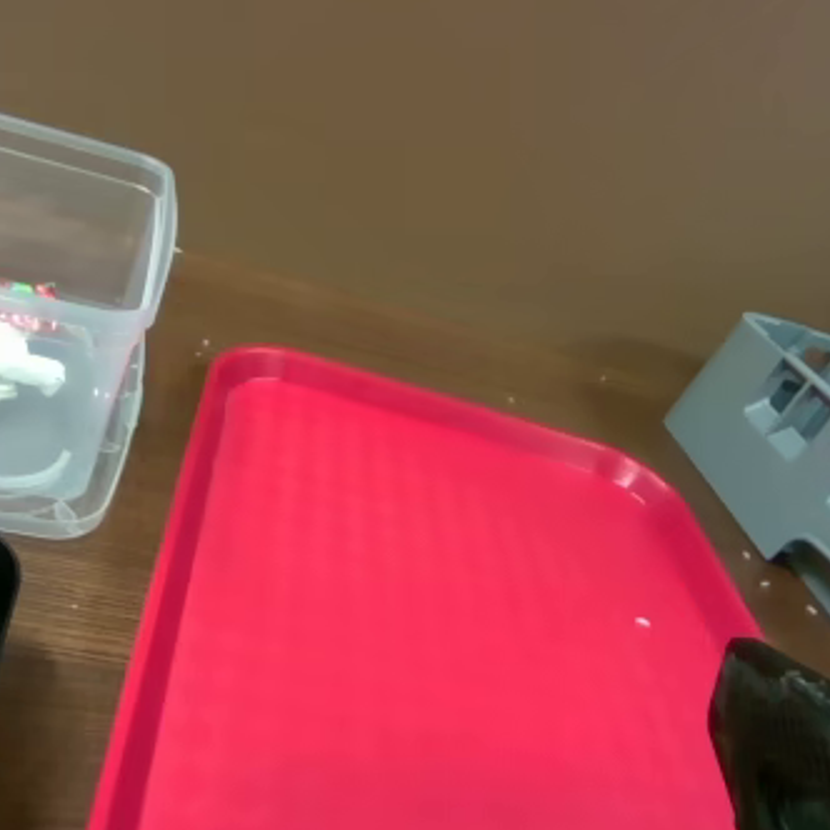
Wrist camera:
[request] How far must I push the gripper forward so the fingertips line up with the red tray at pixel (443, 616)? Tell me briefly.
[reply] The approach-axis offset between the TCP and the red tray at pixel (443, 616) is 8.3 inches.
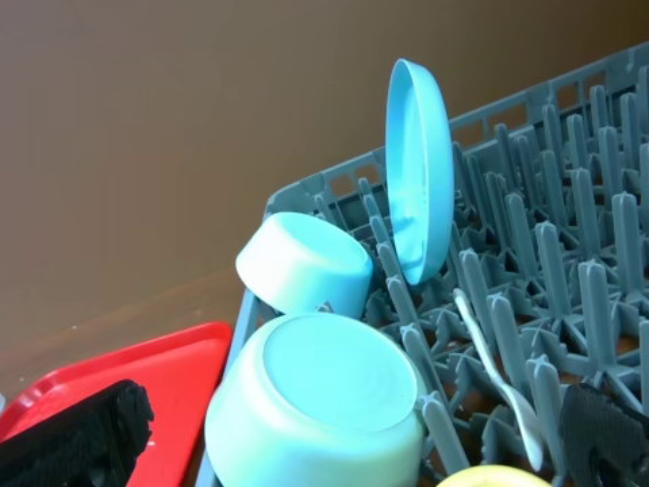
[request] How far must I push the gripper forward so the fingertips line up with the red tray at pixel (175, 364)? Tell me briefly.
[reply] The approach-axis offset between the TCP and the red tray at pixel (175, 364) is 12.0 inches.
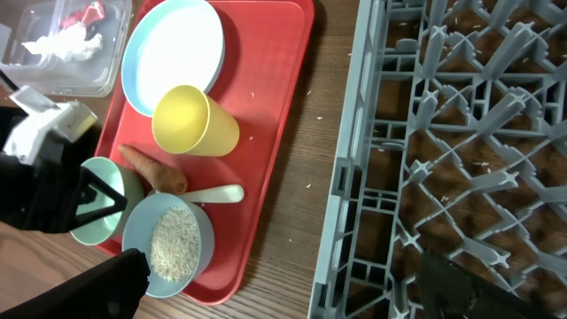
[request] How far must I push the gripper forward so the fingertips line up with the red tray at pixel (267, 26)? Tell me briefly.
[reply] The approach-axis offset between the TCP and the red tray at pixel (267, 26) is 13.6 inches.
